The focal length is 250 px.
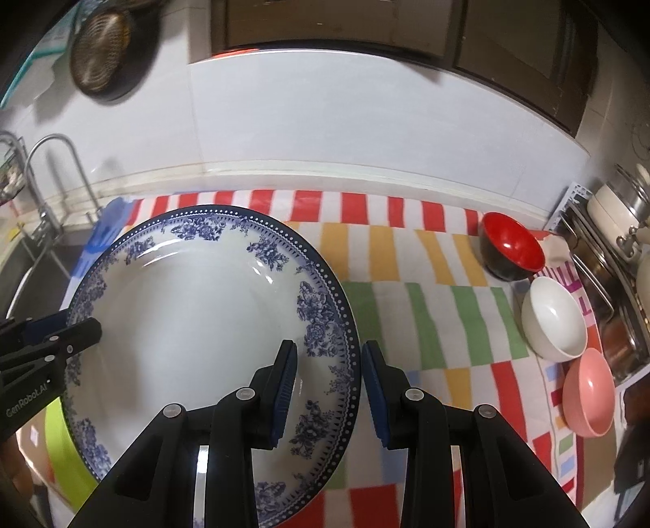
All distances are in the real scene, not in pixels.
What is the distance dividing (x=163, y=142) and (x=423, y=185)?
0.466m

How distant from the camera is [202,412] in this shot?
0.070 m

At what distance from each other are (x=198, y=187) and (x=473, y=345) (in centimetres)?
48.9

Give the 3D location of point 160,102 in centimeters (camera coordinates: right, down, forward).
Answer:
(-27.5, -29.0, 26.1)

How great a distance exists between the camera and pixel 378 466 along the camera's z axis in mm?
173

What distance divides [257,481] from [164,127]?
48.2 centimetres

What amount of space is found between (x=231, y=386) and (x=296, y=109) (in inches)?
14.04

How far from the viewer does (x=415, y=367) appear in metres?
0.234

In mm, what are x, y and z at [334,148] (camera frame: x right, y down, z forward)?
(9, -205, 353)

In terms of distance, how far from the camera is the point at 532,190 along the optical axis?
14.25 inches

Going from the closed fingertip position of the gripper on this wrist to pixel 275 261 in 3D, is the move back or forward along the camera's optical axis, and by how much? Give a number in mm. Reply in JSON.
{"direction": "forward", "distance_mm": 23}

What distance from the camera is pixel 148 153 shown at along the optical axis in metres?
0.332

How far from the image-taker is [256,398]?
0.243ft

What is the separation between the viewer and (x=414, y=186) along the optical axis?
0.384 meters

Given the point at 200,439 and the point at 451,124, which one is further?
the point at 451,124

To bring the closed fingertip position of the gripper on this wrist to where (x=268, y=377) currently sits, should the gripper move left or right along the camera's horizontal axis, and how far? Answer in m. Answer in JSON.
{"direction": "left", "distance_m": 0.024}

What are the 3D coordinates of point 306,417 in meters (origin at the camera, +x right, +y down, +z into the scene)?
(-0.011, 0.066, 0.108)

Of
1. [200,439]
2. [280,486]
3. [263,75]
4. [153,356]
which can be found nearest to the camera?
[200,439]

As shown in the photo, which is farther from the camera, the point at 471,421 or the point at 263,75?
the point at 263,75

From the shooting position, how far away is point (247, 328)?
0.459ft

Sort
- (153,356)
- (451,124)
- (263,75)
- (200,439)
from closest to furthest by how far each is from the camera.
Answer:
(200,439) < (153,356) < (263,75) < (451,124)

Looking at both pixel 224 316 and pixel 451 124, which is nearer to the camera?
pixel 224 316

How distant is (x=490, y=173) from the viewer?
0.355 metres

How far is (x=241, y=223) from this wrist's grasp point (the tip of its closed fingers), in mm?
102

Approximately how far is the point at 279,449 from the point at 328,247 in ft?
0.873

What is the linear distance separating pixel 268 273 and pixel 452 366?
21.5cm

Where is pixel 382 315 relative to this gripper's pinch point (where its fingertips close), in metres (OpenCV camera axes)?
(0.058, 0.003, 0.143)
